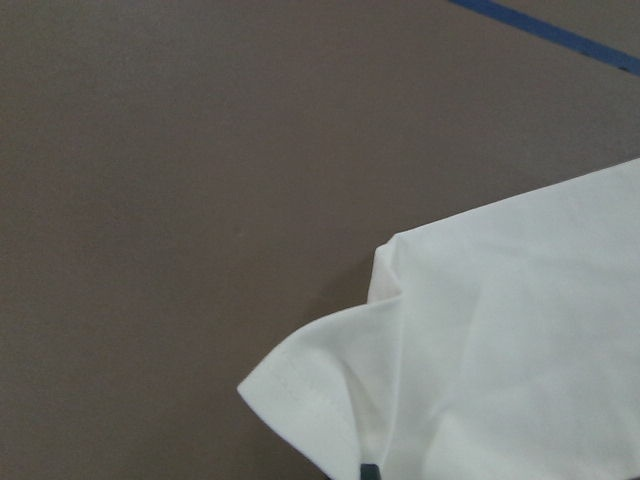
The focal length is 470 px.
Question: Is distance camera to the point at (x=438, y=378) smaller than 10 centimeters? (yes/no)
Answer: No

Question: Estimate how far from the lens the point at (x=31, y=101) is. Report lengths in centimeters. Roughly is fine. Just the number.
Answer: 22

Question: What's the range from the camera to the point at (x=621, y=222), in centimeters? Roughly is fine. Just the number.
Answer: 22

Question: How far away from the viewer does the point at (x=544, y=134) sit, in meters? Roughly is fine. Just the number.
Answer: 0.23

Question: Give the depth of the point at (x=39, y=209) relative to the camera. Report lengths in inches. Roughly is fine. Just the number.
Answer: 8

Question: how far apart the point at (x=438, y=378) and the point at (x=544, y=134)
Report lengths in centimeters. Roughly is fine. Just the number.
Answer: 13

